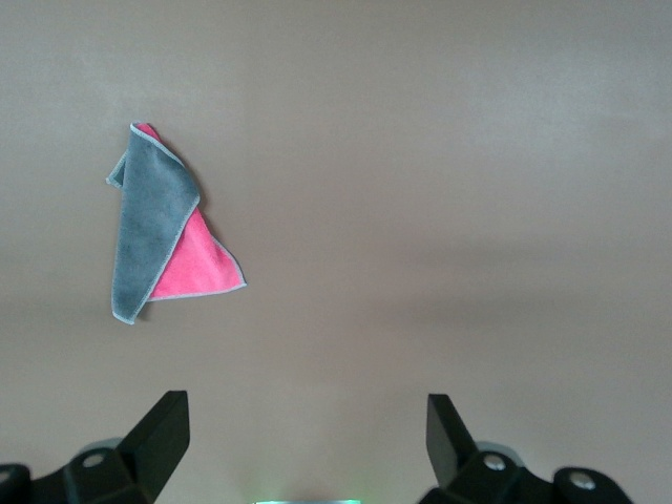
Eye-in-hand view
Prompt: Find how much the towel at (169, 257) is above or below the end effector axis, per the wrist camera. Measure in m. Reply in plain English.
Response: Move 0.009 m up.

Prompt: The towel: how far in front of the fingers, along the direction the hand points in m? Reply in plain English.
Response: About 0.392 m.

Prompt: Which way is the towel from the fingertips, left or right, and how far in m? Reply in plain English.
Response: Maybe 0.215 m left.

